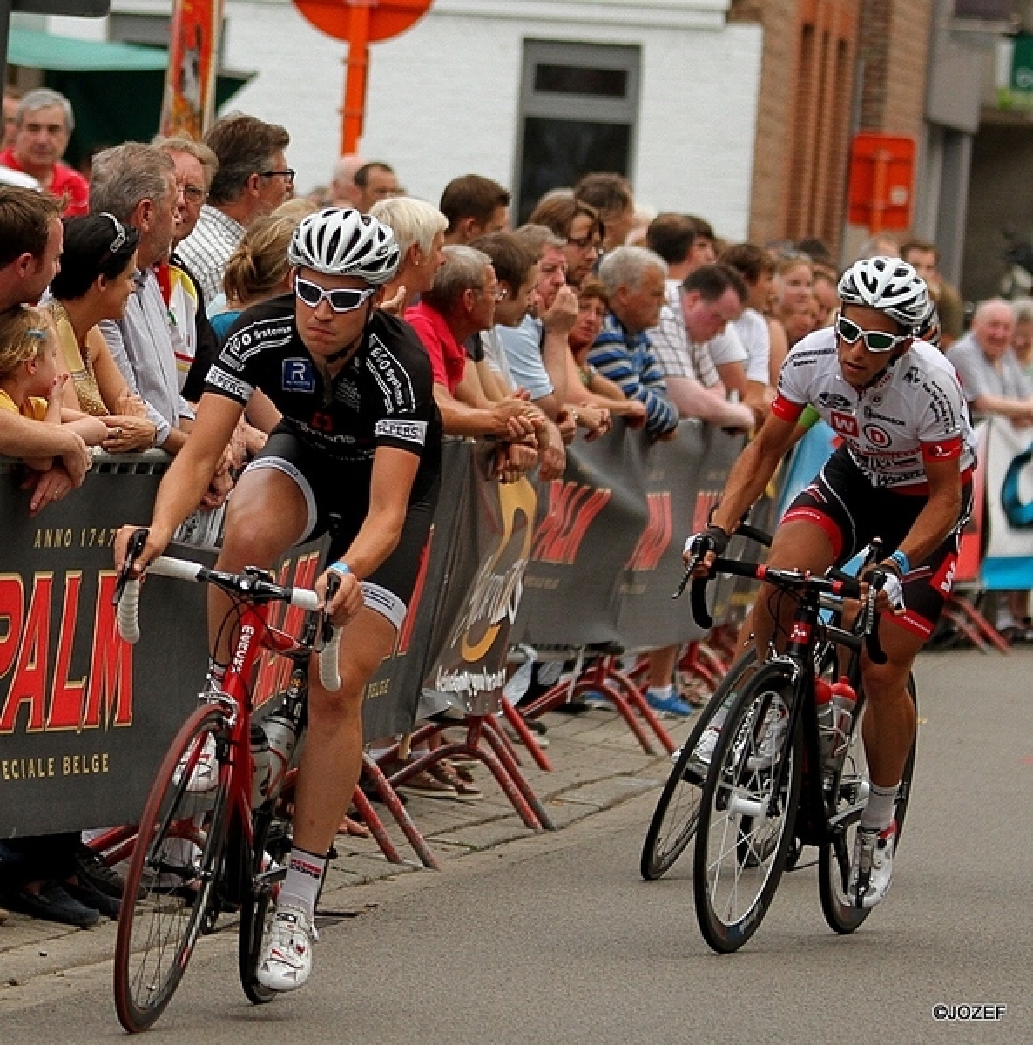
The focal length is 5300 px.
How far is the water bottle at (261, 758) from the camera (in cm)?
1350.0
